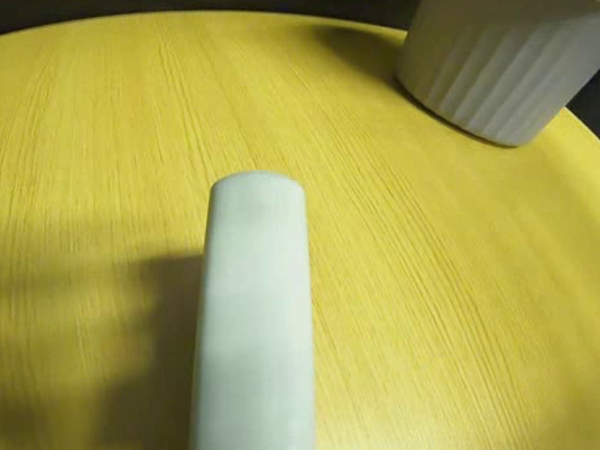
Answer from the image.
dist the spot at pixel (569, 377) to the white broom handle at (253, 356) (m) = 0.248
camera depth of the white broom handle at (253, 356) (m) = 0.102
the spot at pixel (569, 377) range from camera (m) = 0.228
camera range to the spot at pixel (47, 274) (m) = 0.186
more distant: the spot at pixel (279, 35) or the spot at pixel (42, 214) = spot at pixel (279, 35)
